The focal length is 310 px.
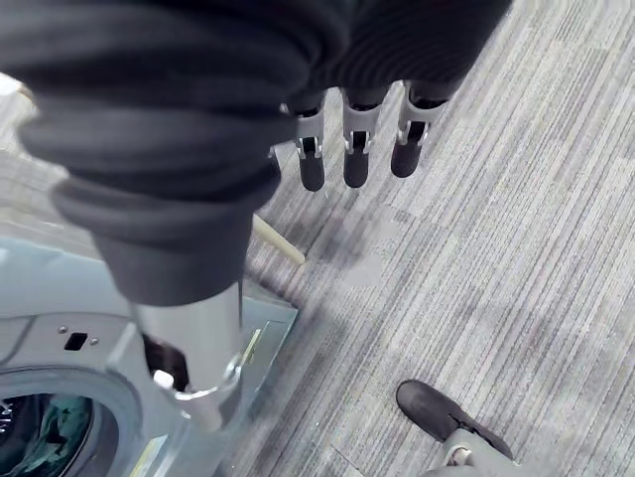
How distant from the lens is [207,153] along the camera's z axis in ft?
0.168

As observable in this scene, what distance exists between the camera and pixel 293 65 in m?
0.054

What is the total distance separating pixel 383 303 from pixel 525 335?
8.91 inches

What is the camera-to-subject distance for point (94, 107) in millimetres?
45

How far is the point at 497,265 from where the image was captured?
0.549 meters

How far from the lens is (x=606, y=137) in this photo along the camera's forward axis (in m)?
0.551

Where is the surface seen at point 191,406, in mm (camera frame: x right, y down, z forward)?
(-30, 42, 87)

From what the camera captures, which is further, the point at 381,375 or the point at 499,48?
the point at 499,48

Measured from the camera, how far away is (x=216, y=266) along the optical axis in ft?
0.215

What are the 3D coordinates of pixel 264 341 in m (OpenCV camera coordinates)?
(-0.066, 0.153, 0.545)

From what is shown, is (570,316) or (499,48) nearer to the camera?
(570,316)

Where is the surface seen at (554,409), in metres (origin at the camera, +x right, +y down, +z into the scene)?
(0.377, 0.234, 0.467)

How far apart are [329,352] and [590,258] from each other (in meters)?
0.462

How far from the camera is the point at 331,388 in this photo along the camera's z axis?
1.898 feet

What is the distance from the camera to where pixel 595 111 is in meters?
0.568

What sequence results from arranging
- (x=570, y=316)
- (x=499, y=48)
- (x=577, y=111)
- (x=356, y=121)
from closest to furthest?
(x=356, y=121), (x=570, y=316), (x=577, y=111), (x=499, y=48)

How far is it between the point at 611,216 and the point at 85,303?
74.9 cm

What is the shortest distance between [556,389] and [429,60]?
58.6cm

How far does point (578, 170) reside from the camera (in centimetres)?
55.1

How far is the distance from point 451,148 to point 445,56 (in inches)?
25.31

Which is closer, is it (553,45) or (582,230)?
(582,230)

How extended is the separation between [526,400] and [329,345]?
31.9 centimetres

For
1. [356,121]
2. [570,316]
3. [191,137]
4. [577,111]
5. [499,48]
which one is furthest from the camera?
[499,48]
